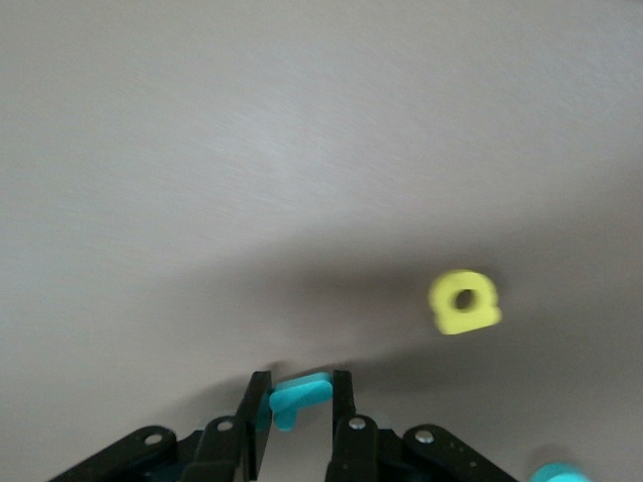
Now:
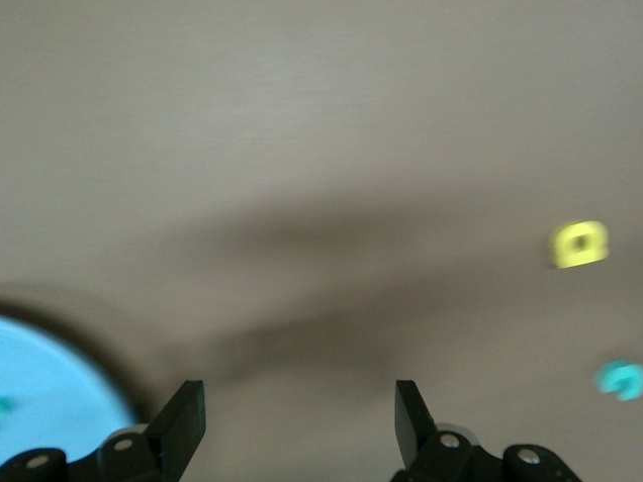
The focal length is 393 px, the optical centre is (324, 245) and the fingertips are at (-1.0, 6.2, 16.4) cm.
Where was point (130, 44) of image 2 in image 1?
out of view
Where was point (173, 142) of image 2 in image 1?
out of view
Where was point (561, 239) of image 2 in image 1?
[442, 292]
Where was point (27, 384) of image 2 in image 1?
out of view
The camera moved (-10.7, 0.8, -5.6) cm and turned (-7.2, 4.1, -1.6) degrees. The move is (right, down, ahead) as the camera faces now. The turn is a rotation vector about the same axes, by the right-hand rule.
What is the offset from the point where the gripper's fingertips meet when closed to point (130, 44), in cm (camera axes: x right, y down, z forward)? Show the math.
Same point in image 1: out of view, so can't triangulate
Depth by eye ≈ 19.2 cm
Right of the camera = (x - centre x) * depth / focal length = (130 - 324) * 19.2 / 393 = -9.5 cm
Down from the camera = (y - centre y) * depth / focal length = (44 - 245) * 19.2 / 393 = -9.8 cm
Offset = (right, down, depth) - fingertips = (-9.5, -9.8, 19.2) - (-1.0, 6.2, 16.4) = (-8.5, -16.0, 2.8) cm
Between the fingers? no
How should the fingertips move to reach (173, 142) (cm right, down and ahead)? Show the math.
Same point in image 1: out of view, so can't triangulate
Depth by eye ≈ 20.3 cm
Right of the camera = (x - centre x) * depth / focal length = (173 - 324) * 20.3 / 393 = -7.8 cm
Down from the camera = (y - centre y) * depth / focal length = (142 - 245) * 20.3 / 393 = -5.3 cm
Offset = (right, down, depth) - fingertips = (-7.8, -5.3, 20.3) - (-1.0, 6.2, 16.4) = (-6.8, -11.5, 3.9) cm
Between the fingers? no
